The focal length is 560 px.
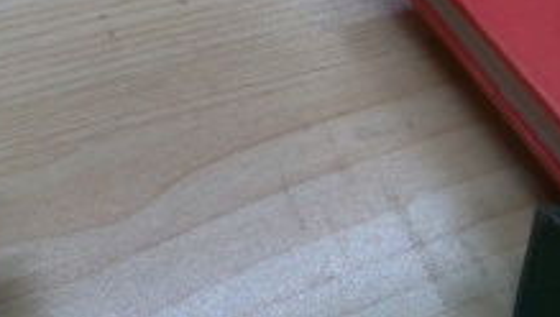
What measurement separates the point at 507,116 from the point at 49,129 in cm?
8.9

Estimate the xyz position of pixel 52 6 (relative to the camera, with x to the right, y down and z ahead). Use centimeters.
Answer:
(-5.4, -3.6, 12.6)

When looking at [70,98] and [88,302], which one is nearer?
[88,302]

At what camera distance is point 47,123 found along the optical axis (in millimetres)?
110

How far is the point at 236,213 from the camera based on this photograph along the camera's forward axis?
10.6 centimetres

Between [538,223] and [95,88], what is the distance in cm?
8.5

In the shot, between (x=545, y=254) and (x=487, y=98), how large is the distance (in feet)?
0.17

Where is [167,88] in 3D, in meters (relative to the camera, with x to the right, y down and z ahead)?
(-0.024, -0.015, 0.118)

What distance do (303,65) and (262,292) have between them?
0.172ft

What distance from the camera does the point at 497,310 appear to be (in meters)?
0.10

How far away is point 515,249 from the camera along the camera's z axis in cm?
11.0

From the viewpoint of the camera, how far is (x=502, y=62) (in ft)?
0.35

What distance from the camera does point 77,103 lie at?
0.11m

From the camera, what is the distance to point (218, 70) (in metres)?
0.12

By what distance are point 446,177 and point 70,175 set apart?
0.07 m

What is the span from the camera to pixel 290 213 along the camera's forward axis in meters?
0.11

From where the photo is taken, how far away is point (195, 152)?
0.11 m

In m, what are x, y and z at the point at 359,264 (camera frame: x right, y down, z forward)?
(0.014, 0.019, 0.104)

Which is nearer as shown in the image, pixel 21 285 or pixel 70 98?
pixel 21 285

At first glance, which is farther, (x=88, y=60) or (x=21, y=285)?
(x=88, y=60)

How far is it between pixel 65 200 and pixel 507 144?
89mm
